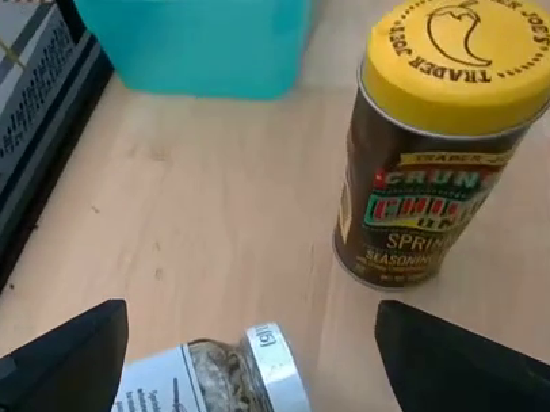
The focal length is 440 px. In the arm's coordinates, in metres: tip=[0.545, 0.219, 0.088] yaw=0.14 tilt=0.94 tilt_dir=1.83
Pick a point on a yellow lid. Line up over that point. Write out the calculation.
Yellow lid: at (463, 84)
Going straight down, the gripper lands at: (263, 371)
Gap right in the picture ≈ 0.056 m
Gap up in the picture ≈ 0.046 m
Picture right, in the arm's axes = (cos(yaw), sin(yaw)) = (cos(0.14), sin(0.14)) = (0.990, 0.140)
Picture up, in the arm's axes = (-sin(yaw), cos(yaw)) = (-0.140, 0.990)
Move = gap right × picture right + gap up × picture up = 0.056 × (0.990, 0.140) + 0.046 × (-0.140, 0.990) = (0.049, 0.053) m
Target = tip + move = (0.545, 0.219) + (0.049, 0.053) = (0.594, 0.272) m
Distance to move = √(0.049² + 0.053²) = 0.072 m
Lined up before the move (within 0.02 m)? 0.072 ≥ 0.02, so no
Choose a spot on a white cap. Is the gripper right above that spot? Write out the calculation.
White cap: at (282, 389)
Going straight down, the gripper lands at: (263, 371)
Gap right in the picture ≈ 0.005 m
Gap up in the picture ≈ -0.005 m
Picture right, in the arm's axes = (cos(yaw), sin(yaw)) = (cos(0.14), sin(0.14)) = (0.990, 0.140)
Picture up, in the arm's axes = (-sin(yaw), cos(yaw)) = (-0.140, 0.990)
Move = gap right × picture right + gap up × picture up = 0.005 × (0.990, 0.140) + (-0.005) × (-0.140, 0.990) = (0.006, -0.004) m
Target = tip + move = (0.545, 0.219) + (0.006, -0.004) = (0.551, 0.215) m
Distance to move = √(0.006² + (-0.004)²) = 0.007 m
Lined up (within 0.02 m)? 0.007 < 0.02, so yes
